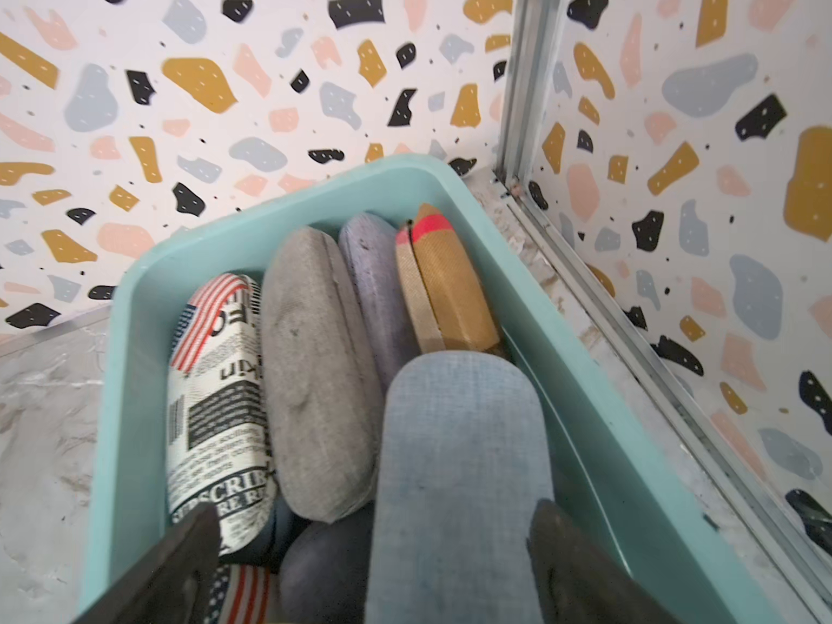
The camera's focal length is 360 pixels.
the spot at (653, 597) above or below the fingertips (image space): below
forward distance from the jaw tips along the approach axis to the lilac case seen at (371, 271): 14.0 cm
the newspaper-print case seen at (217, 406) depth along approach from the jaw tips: 8.2 cm
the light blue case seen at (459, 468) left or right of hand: right
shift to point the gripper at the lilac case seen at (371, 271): left 0.4 cm; up 1.3 cm
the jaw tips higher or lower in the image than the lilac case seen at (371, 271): lower
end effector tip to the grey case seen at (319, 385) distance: 7.9 cm
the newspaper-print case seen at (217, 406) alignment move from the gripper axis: left 8.1 cm; down 3.4 cm
